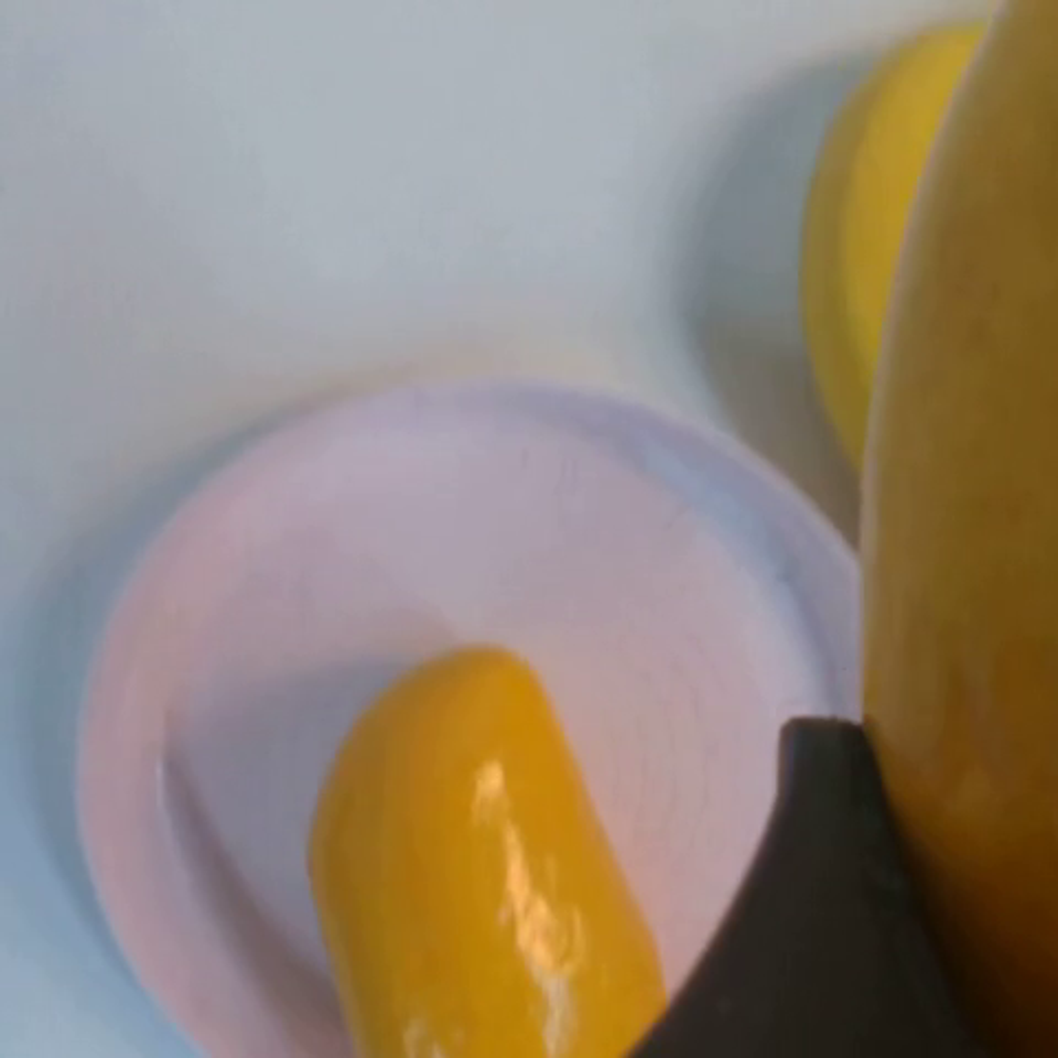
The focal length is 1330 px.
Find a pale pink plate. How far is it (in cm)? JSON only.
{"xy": [589, 534], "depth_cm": 30.2}
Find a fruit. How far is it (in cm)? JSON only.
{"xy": [477, 909], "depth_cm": 25.7}
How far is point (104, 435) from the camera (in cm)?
31.1
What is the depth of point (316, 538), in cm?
30.3
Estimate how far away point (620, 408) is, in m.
0.288
